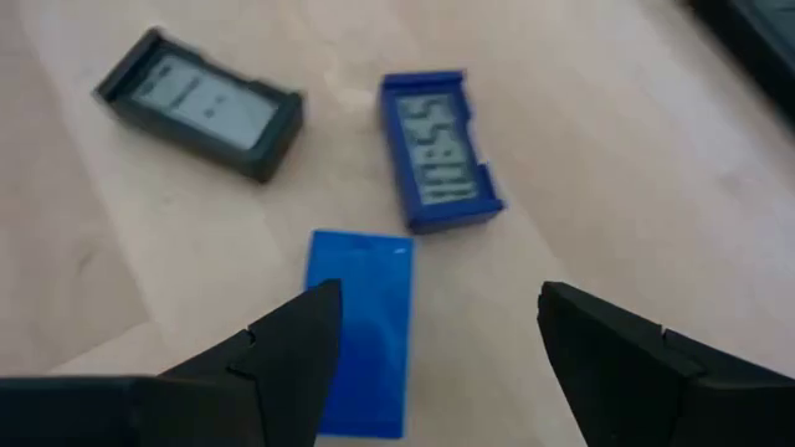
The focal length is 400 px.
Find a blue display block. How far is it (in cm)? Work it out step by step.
Pixel: (445, 185)
Edges: (422, 73), (457, 225)
Size in pixels = √((457 - 422)² + (225 - 73)²) = 156 px
Physical size ≈ 6.0 cm
Distance = focal length × physical size / size in pixels = 400 × 6.0 / 156 = 15.4 cm
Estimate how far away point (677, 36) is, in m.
0.211
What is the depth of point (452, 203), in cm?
14.0
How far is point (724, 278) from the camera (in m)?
0.168
